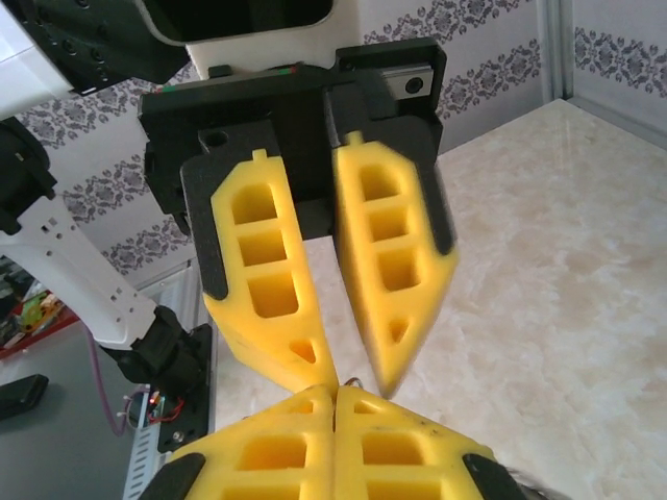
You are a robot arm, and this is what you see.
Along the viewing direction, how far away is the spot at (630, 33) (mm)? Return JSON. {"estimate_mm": 587}
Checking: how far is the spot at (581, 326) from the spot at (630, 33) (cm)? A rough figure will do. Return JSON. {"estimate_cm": 46}
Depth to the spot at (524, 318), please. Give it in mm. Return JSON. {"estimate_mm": 468}
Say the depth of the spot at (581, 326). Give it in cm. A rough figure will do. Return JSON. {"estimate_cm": 43}
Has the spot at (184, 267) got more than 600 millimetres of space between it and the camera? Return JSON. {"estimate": true}
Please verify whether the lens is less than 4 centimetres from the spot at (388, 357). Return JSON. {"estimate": false}
